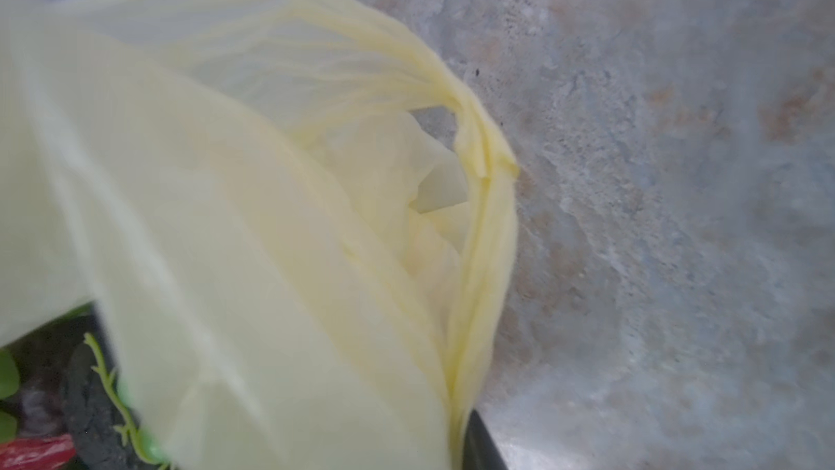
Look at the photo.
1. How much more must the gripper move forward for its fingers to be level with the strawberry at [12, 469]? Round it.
Measured along the approach axis, the fingertips are short of the strawberry at [12, 469] by 4 centimetres.
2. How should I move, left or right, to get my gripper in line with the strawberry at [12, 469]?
The lateral correction needed for the strawberry at [12, 469] is to the left.
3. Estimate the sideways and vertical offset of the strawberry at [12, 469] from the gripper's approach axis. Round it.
To line the gripper up with the strawberry at [12, 469] in its own frame, it should move 20 centimetres to the left and 9 centimetres down.
